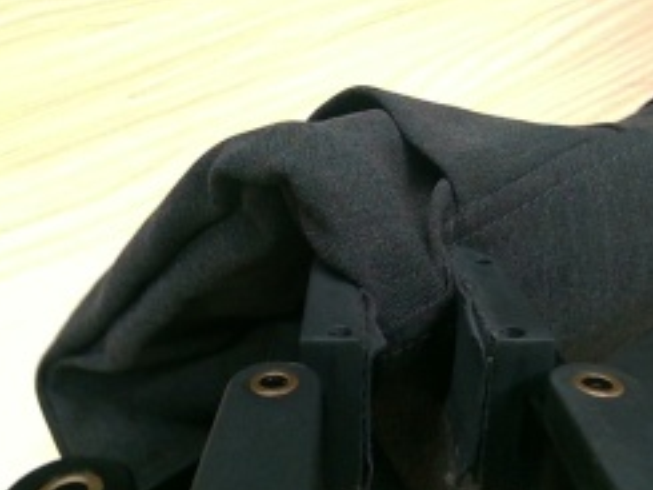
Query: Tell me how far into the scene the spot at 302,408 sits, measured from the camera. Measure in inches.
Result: 2.7 in.
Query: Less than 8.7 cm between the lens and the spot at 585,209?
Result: No.
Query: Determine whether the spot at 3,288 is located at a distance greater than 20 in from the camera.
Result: No.
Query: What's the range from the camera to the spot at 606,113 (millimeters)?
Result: 314 mm.
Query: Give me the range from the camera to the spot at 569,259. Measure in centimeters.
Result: 13.7 cm.
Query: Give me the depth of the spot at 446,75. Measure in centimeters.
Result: 32.7 cm.
